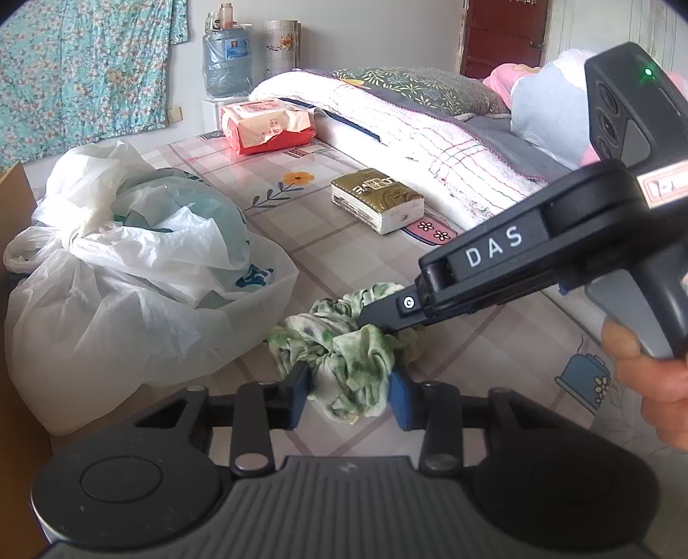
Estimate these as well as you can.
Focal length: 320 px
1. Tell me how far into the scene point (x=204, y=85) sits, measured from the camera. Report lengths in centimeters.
Roughly 139.4 centimeters from the viewpoint.
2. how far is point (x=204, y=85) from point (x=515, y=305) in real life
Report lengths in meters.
That's roughly 1.895 meters.
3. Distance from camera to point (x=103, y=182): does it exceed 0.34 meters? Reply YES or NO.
NO
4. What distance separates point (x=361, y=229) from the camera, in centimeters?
About 29.0 centimeters from the camera.
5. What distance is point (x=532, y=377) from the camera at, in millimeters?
I'd estimate 175 millimeters.
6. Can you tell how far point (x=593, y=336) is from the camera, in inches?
Roughly 7.7 inches.
